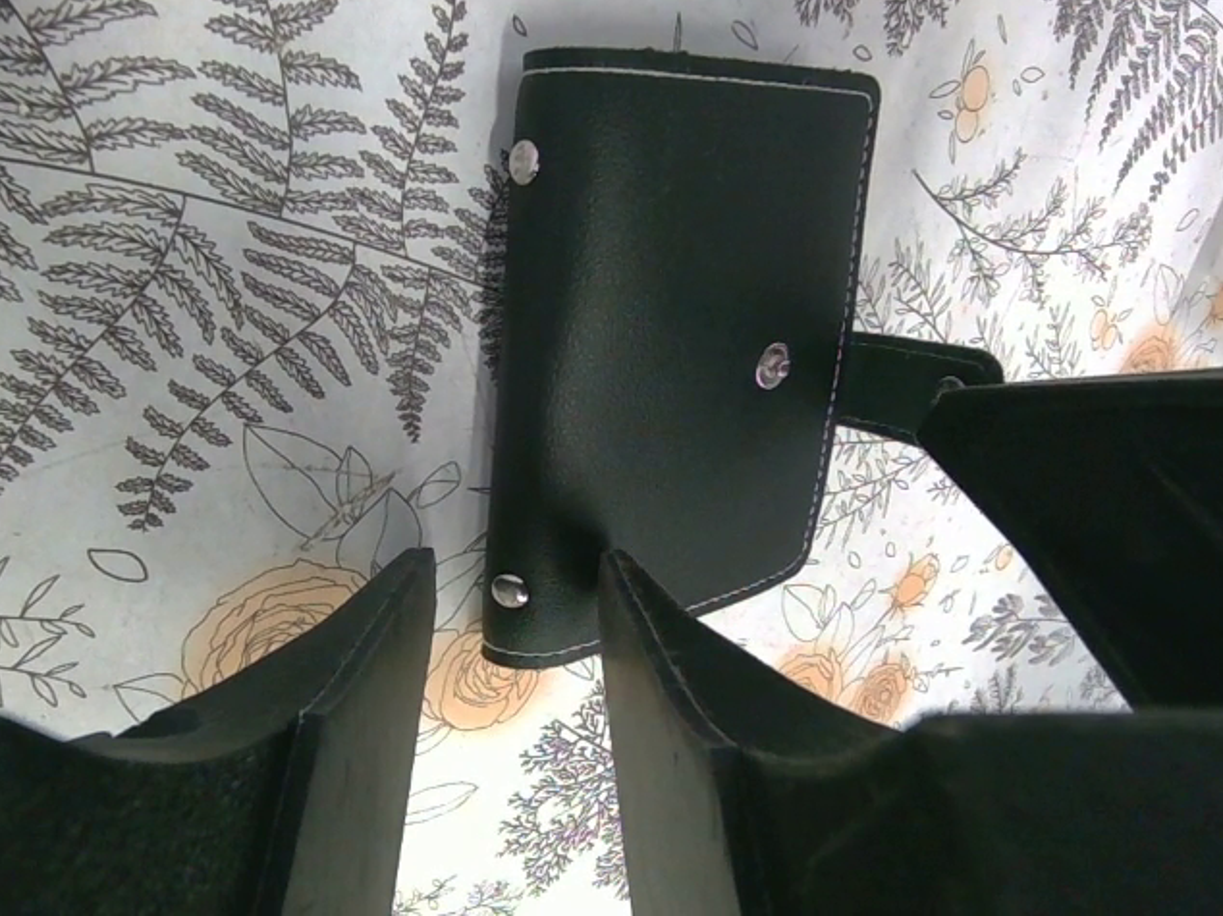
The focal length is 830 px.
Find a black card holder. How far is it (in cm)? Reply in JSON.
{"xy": [685, 201], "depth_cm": 13.6}
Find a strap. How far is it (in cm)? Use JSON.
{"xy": [901, 371], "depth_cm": 16.4}
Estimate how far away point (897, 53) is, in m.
0.173
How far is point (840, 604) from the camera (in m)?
0.227
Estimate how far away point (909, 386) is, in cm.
16.4
